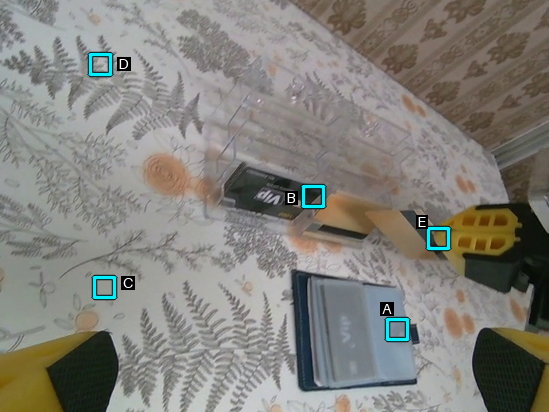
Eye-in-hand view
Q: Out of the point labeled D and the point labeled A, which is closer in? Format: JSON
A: {"estimate": "point labeled D"}
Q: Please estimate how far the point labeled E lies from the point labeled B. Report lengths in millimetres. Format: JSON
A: {"estimate_mm": 115}
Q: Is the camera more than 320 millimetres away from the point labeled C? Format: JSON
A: {"estimate": false}
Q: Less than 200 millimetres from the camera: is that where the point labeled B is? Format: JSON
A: {"estimate": false}
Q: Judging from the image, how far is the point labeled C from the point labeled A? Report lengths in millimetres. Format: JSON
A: {"estimate_mm": 290}
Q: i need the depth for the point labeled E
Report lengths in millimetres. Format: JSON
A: {"estimate_mm": 298}
